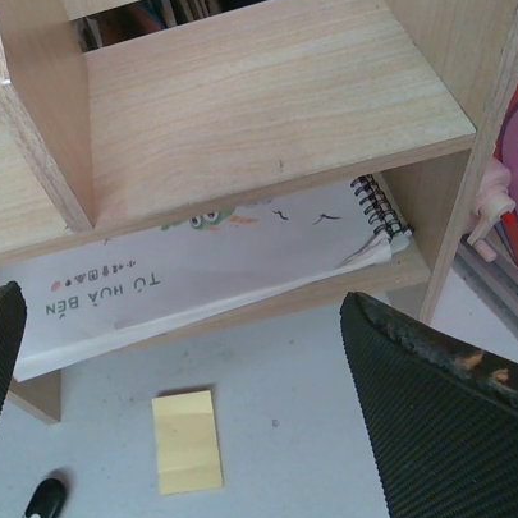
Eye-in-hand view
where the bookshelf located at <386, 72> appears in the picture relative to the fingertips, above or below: above
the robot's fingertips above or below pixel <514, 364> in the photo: above
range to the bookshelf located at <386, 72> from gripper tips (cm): 18.2
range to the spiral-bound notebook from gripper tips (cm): 21.4
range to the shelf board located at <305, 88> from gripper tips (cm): 16.3
